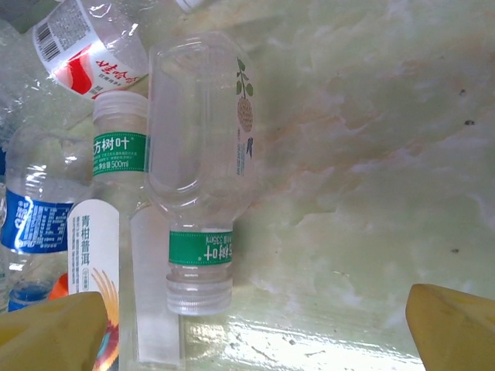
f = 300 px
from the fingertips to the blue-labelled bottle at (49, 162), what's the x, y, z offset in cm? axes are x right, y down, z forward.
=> (-14.7, -5.3, 12.4)
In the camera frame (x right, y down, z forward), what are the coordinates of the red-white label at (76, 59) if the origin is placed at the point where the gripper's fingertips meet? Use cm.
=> (-12.4, -12.5, 11.6)
